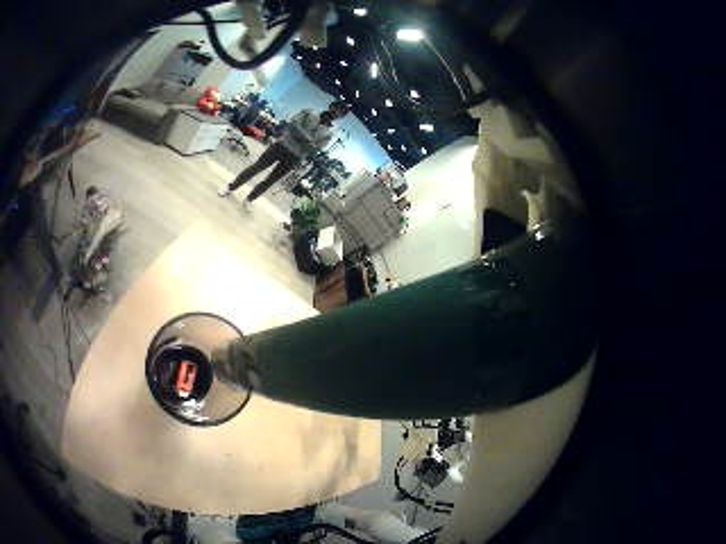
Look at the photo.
* **camera range to the point at (268, 440):** 367 mm
* **camera proximity the point at (275, 323) vs the point at (321, 241):** the point at (275, 323)
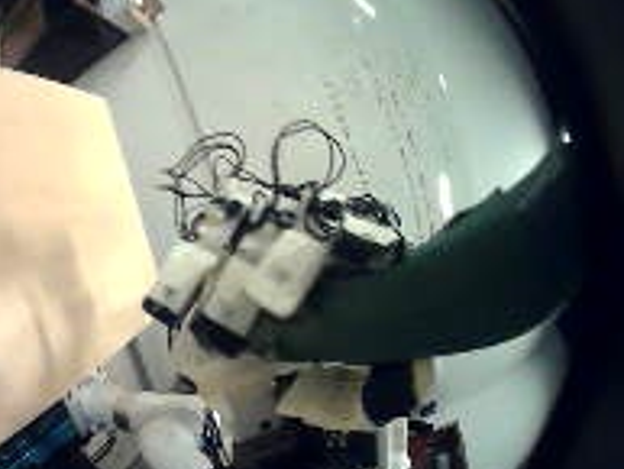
* **camera range to the point at (282, 82):** 1044 mm
* **camera proximity the point at (101, 344) vs the point at (140, 105):** the point at (101, 344)
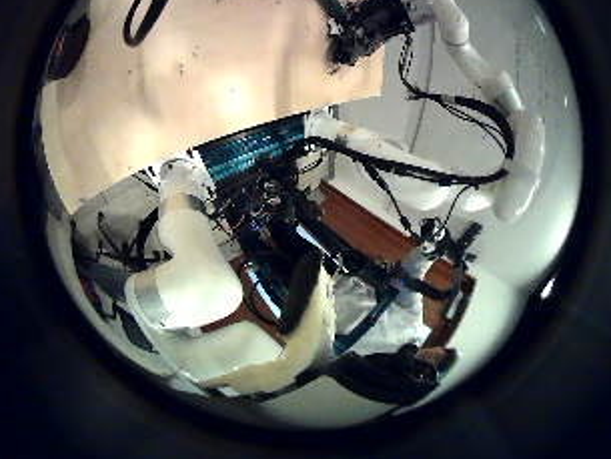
* **camera range to the point at (291, 107):** 290 mm
* **camera proximity the point at (337, 189) vs the point at (179, 145):** the point at (179, 145)
